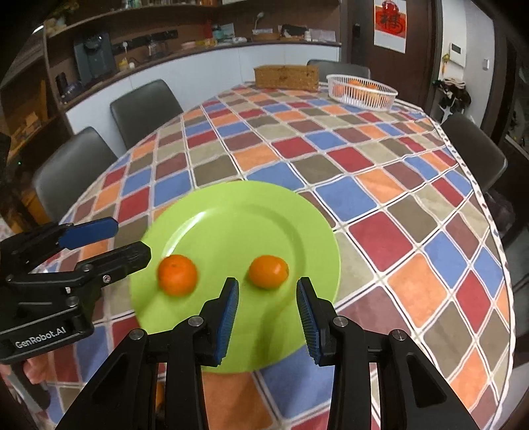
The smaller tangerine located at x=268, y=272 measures 35 millimetres across.
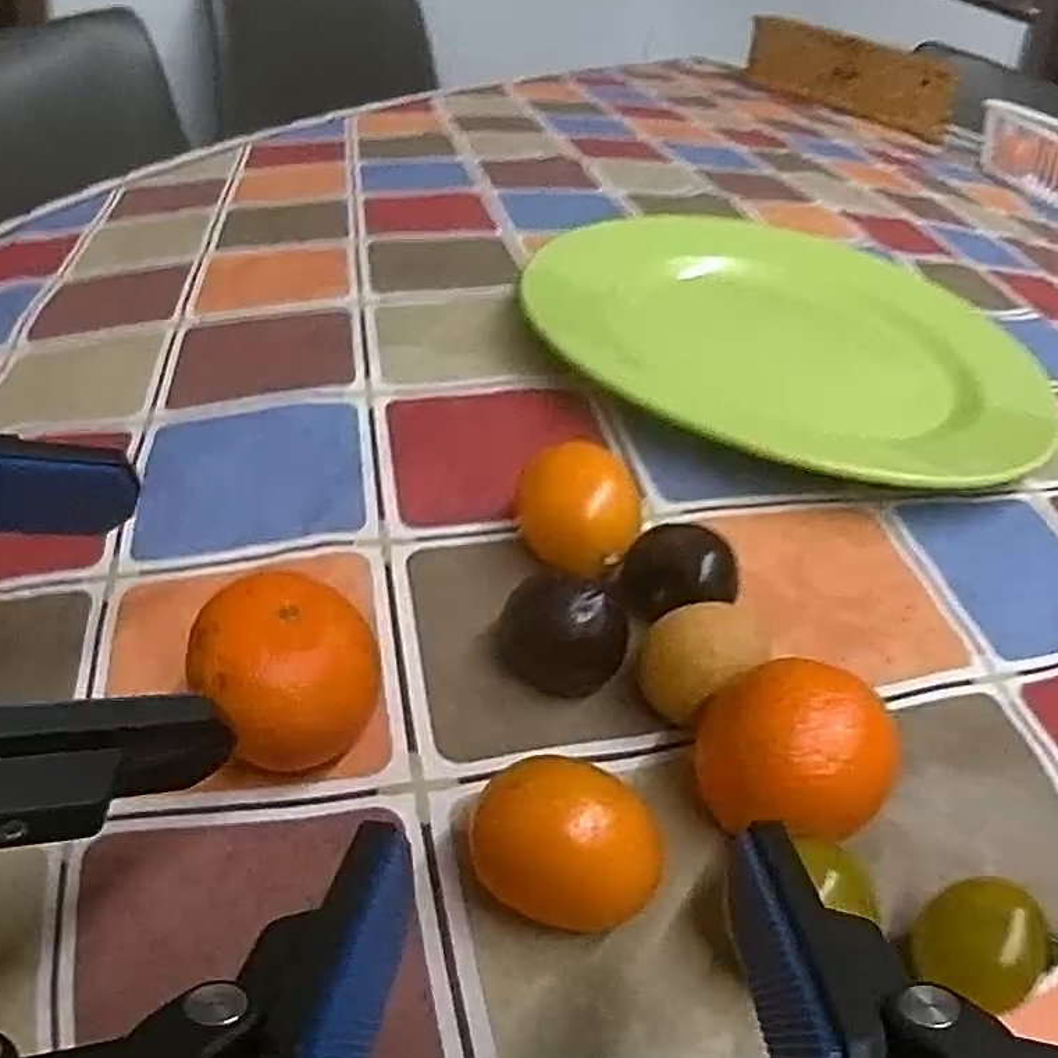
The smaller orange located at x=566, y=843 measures 35 millimetres across.
